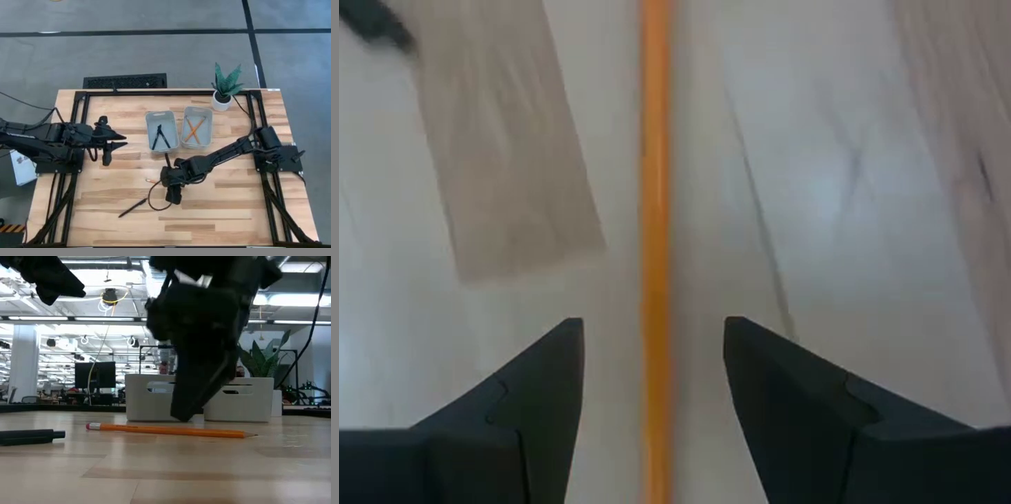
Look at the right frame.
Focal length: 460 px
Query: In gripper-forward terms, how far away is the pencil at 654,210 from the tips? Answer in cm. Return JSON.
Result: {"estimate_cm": 2.3}
